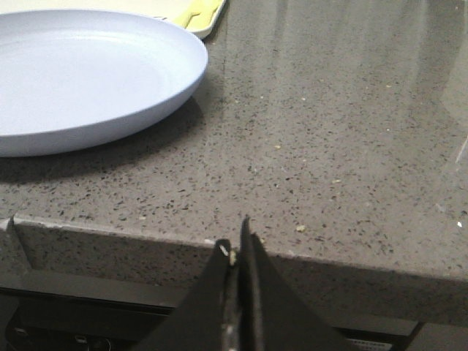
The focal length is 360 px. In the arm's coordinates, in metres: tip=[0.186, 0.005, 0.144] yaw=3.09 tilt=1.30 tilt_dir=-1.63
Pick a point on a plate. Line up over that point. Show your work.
Plate: at (81, 69)
Spot straight below the gripper: (237, 328)
Gap right in the picture: about -0.128 m
Gap up in the picture: about 0.219 m
Picture right, in the arm's axes = (cos(yaw), sin(yaw)) = (cos(3.09), sin(3.09)) = (-0.999, 0.052)
Picture up, in the arm's axes = (-sin(yaw), cos(yaw)) = (-0.052, -0.999)
Move = gap right * picture right + gap up * picture up = -0.128 * (-0.999, 0.052) + 0.219 * (-0.052, -0.999) = (0.116, -0.225) m
Target = tip + move = (0.186, 0.005) + (0.116, -0.225) = (0.302, -0.220) m
Length of the move = sqrt(0.116^2 + (-0.225)^2) = 0.253 m
Lined up already (within 0.02 m)? 0.253 >= 0.02, so no
